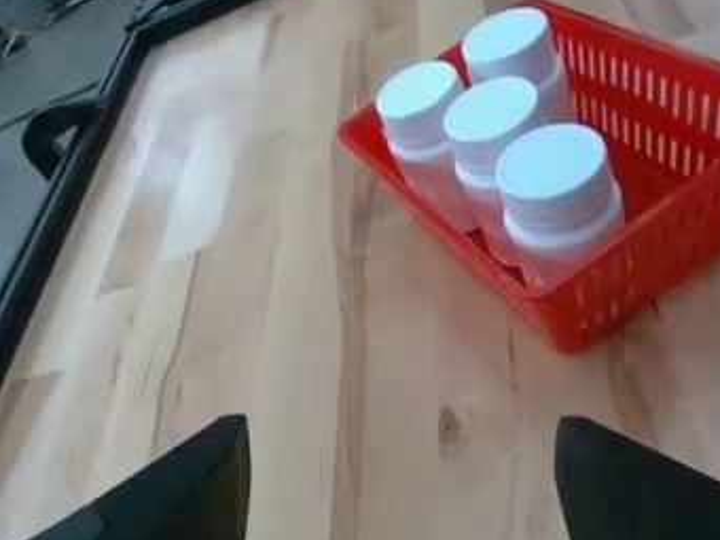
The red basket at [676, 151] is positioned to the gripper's right.
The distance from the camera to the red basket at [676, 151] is 274 mm.
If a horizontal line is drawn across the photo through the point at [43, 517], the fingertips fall above it.
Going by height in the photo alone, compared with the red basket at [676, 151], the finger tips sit lower.
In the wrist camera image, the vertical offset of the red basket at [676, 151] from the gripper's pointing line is 28 mm up.
